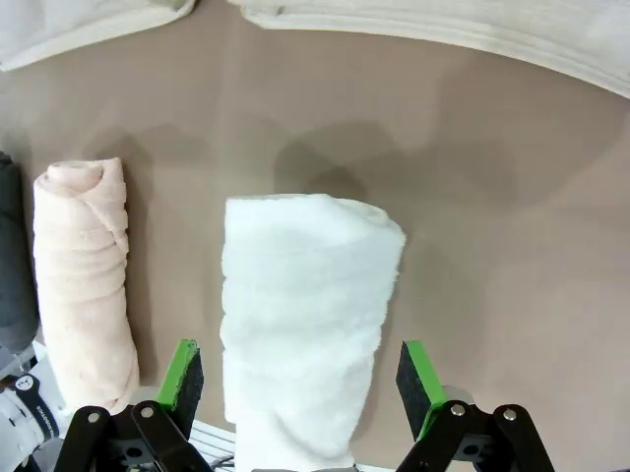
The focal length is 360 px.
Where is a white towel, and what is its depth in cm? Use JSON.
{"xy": [305, 316], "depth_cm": 14.9}
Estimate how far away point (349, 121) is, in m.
0.185
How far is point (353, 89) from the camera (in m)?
0.179
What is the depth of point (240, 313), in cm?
15.1
